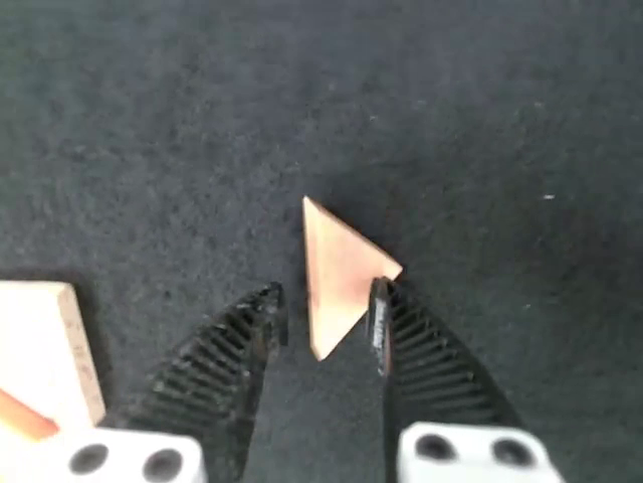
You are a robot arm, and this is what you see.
Input: The small peach triangle located at (337, 264) — depth? Tell me briefly.
Output: 11.9 centimeters, roughly.
Input: What is the depth value of the point at (426, 240)? Tell me briefly.
Output: About 12.2 centimeters.
Input: Judging by depth only, is the point at (253, 208) nearer to the viewer than the point at (575, 443)? Reply YES or NO.
Output: YES
Input: Work out how far the point at (134, 320) is from the camera's viewpoint. Tell me briefly.
Output: 13.4 centimeters or so.
